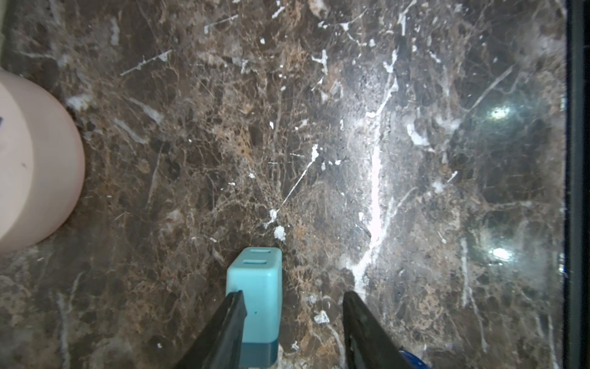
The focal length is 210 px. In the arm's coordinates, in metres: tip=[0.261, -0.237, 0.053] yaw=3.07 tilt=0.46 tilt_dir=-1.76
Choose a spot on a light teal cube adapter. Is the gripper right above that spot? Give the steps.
Light teal cube adapter: pixel (255, 272)
Going straight down, the gripper lands at: (288, 260)
Error right in the picture ≈ -0.017 m
Error up in the picture ≈ 0.011 m (as if seen from straight overhead; perspective puts the point's pixel below the landing spot)
Picture right, in the arm's axes = (cos(yaw), sin(yaw)) = (cos(3.07), sin(3.07)) = (-0.997, 0.072)
Picture up, in the arm's axes = (-sin(yaw), cos(yaw)) = (-0.072, -0.997)
Move = error right × picture right + error up × picture up = -0.017 × (-0.997, 0.072) + 0.011 × (-0.072, -0.997) = (0.016, -0.012) m
New position = tip + move = (0.261, -0.237) + (0.016, -0.012) = (0.277, -0.249) m
Distance to move = √(0.016² + (-0.012)²) = 0.02000 m
Lined up (within 0.02 m)? 0.02000 ≥ 0.02, so no
